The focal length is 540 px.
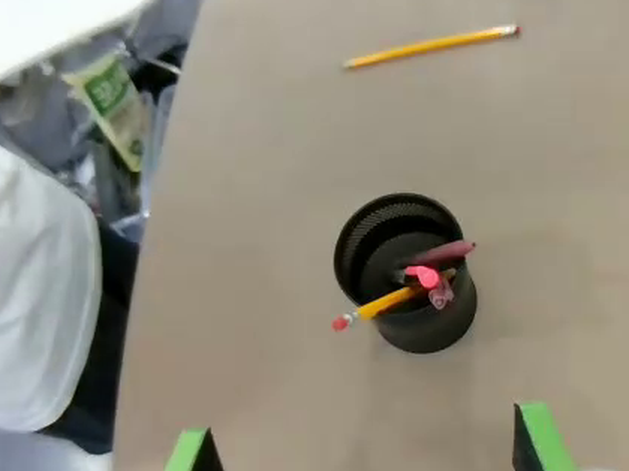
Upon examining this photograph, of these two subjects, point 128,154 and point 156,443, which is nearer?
point 156,443

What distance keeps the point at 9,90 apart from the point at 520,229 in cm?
317.2

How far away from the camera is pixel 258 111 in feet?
1.839

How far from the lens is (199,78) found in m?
0.618

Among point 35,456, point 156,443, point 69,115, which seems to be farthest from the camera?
point 69,115

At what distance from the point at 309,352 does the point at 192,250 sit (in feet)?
0.530

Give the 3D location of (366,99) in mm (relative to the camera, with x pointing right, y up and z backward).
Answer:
(49, 133, -519)

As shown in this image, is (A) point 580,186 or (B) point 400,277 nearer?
(B) point 400,277

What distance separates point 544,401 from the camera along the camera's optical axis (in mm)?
350

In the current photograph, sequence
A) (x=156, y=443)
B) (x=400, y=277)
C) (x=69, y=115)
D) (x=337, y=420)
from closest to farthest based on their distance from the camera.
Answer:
(x=400, y=277) < (x=337, y=420) < (x=156, y=443) < (x=69, y=115)

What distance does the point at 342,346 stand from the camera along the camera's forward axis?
1.386ft

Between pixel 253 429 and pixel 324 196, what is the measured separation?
212mm

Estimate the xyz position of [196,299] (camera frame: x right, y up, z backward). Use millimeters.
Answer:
(-108, -58, -488)

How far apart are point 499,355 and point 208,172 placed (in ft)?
1.099

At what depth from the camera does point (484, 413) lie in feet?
1.187

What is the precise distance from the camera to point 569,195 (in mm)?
407

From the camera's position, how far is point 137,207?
1.726 m

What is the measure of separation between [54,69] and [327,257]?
2772 mm

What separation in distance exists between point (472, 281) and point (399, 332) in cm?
7.1

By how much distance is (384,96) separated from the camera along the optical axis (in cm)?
51.4

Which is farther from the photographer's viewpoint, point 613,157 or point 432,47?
point 432,47

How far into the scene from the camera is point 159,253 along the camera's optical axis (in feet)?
1.728

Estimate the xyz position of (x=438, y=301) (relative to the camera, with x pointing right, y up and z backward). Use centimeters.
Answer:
(7.0, -3.7, -30.0)
